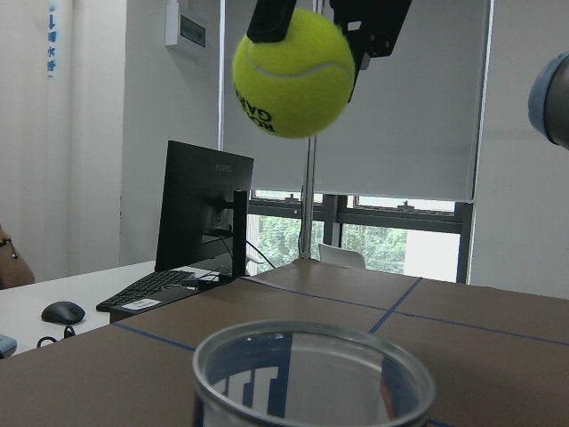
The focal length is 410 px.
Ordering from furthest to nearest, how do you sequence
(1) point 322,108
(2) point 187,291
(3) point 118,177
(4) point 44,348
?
(3) point 118,177 → (2) point 187,291 → (4) point 44,348 → (1) point 322,108

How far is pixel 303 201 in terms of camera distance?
4.463 feet

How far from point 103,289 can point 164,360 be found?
75.7 centimetres

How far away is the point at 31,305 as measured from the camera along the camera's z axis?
1.072 meters

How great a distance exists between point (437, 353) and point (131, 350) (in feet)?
1.607

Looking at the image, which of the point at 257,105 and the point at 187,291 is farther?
the point at 187,291

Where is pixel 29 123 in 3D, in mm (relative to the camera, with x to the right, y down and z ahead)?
(-1365, -493, 2205)

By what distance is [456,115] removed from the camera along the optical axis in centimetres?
225.2

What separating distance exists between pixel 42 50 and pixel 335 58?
96.67 inches

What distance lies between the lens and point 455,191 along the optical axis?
2.281 metres

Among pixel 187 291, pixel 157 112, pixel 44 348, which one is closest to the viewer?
pixel 44 348

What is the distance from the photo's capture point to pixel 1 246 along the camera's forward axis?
1291 mm

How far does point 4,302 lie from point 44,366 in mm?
668

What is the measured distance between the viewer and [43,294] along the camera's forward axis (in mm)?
1161

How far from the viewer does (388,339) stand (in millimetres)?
730

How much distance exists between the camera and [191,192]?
1.053 m

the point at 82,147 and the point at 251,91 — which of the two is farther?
the point at 82,147

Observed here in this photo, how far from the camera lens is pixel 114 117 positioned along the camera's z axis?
2.110 meters

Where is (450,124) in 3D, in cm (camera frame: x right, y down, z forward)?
(91.0, -50.1, 226.7)

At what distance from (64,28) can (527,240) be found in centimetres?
260.9

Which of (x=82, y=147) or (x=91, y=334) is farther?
(x=82, y=147)

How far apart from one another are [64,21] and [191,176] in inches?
64.97

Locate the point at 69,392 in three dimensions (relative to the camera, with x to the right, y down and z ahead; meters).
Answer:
(-0.260, 0.215, 0.497)
